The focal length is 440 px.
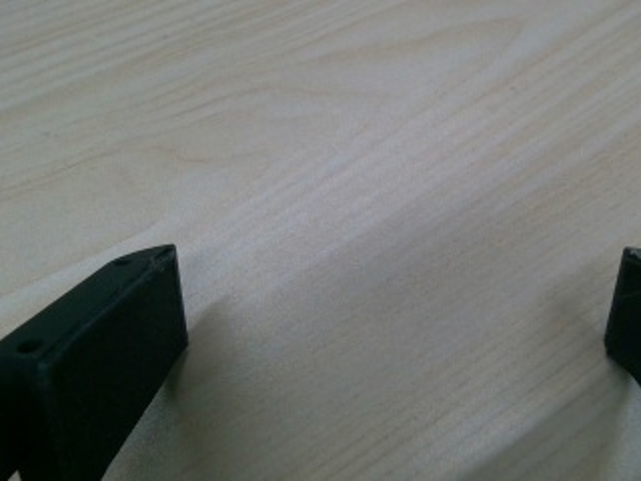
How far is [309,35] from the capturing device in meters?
0.142

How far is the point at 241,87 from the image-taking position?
0.134 m

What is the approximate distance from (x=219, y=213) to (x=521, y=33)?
112 mm

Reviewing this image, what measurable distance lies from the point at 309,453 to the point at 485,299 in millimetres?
51

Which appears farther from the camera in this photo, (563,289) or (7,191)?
(7,191)

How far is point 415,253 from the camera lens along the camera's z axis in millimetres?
105

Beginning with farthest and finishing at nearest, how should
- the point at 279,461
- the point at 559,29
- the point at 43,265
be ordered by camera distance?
the point at 559,29
the point at 43,265
the point at 279,461

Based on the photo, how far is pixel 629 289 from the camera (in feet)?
0.243

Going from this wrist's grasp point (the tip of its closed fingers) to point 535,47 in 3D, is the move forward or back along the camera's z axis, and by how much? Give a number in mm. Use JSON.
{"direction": "forward", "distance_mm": 21}

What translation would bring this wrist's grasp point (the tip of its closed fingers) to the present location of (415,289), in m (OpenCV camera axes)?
(0.003, 0.004, -0.011)

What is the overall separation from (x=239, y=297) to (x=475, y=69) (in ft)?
0.322

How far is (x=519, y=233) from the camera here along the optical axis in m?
0.105

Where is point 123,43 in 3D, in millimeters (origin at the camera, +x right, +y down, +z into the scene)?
(-64, -64, 146)

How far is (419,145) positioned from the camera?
0.392ft

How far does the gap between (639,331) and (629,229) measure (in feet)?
0.137

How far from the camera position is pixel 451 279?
0.334ft

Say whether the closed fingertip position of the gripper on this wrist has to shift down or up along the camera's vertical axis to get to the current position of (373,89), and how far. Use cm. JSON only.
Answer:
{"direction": "up", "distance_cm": 5.3}

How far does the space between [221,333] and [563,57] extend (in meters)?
0.130

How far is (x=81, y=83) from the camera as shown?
0.140 m

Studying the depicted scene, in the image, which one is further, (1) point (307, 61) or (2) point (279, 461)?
(1) point (307, 61)

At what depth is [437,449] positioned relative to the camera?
0.086m

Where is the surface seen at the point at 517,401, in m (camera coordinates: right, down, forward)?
(0.042, 0.034, 0.089)

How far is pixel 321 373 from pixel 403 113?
7.6 centimetres

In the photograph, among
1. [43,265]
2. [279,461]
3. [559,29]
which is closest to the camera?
[279,461]

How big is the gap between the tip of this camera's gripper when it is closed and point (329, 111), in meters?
0.050

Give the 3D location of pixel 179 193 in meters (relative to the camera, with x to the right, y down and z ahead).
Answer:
(-0.037, -0.012, 0.119)

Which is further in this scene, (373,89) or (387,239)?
(373,89)
